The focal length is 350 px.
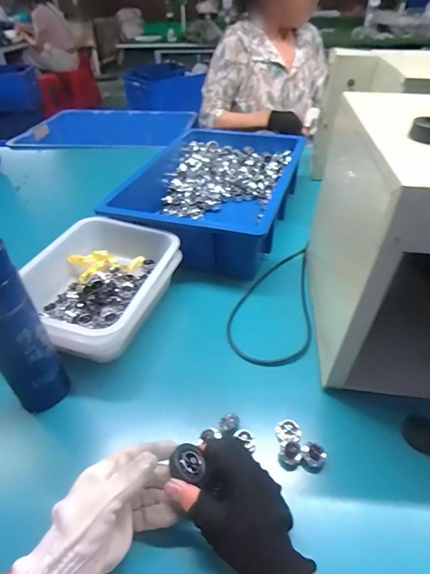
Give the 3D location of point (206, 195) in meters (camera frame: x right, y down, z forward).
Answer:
(-0.020, -0.226, 0.870)

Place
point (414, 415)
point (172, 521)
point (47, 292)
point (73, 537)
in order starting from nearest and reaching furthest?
point (73, 537)
point (172, 521)
point (414, 415)
point (47, 292)

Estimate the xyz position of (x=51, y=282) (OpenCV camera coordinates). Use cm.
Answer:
(-26.3, -0.7, 57.0)

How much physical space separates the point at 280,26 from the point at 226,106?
313mm

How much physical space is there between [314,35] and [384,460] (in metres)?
1.54

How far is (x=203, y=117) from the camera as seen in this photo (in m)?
1.32

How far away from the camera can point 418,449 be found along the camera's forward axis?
1.308 ft

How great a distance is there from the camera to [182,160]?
0.92 meters

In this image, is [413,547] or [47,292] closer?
[413,547]

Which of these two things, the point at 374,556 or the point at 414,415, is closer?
the point at 374,556

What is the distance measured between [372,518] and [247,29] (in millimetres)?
1530

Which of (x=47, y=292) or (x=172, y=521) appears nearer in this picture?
(x=172, y=521)

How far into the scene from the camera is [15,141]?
4.928 feet

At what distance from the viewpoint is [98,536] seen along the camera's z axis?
0.957ft

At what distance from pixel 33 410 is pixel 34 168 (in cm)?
94.2

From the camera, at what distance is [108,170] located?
1.48 meters

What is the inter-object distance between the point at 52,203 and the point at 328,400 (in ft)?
4.20

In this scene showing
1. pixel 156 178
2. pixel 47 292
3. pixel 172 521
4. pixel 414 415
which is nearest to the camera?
pixel 172 521

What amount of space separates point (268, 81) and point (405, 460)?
1.33 meters

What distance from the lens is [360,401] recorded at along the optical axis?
1.455ft

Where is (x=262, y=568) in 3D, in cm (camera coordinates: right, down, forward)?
(3.8, 22.7, 28.5)

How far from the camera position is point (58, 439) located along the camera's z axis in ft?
1.77

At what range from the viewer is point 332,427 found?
16.81 inches
